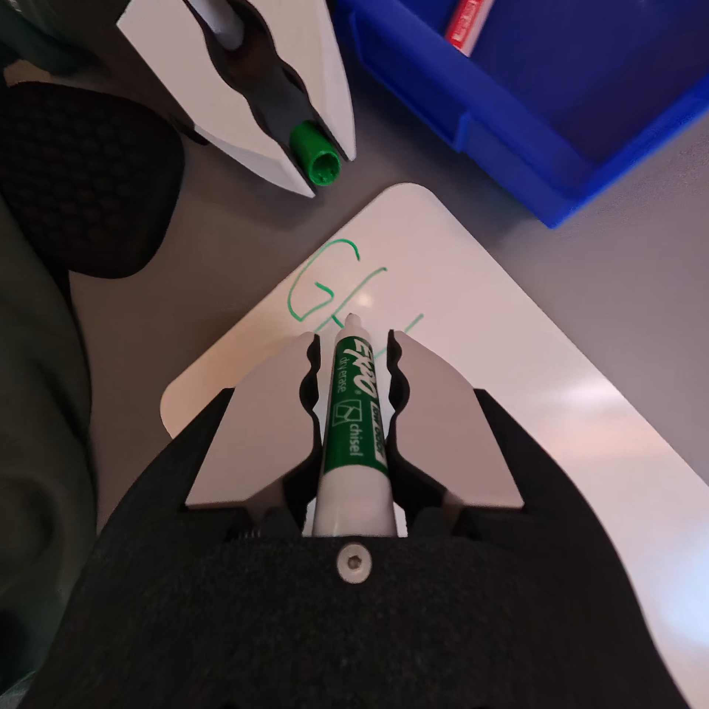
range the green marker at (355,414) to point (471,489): 3 centimeters
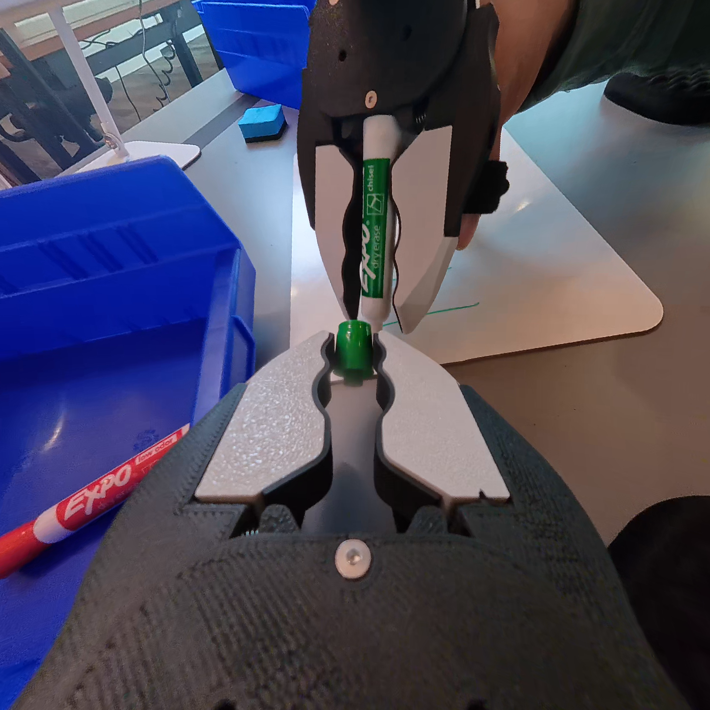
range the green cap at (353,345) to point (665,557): 14 centimeters
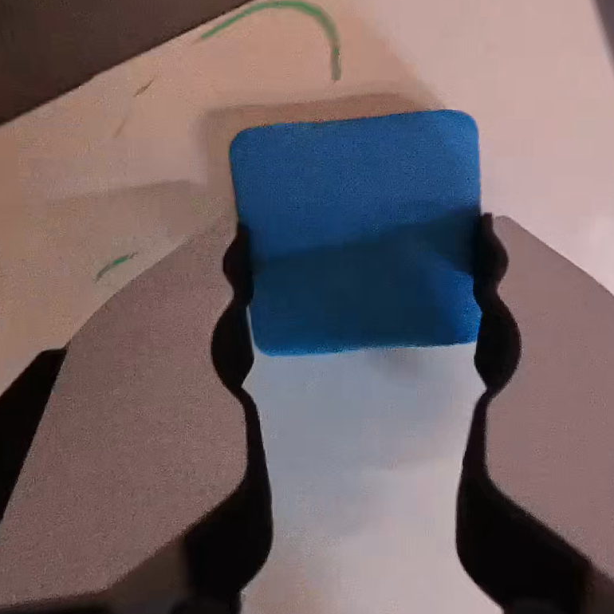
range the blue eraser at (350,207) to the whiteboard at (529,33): 6 centimeters
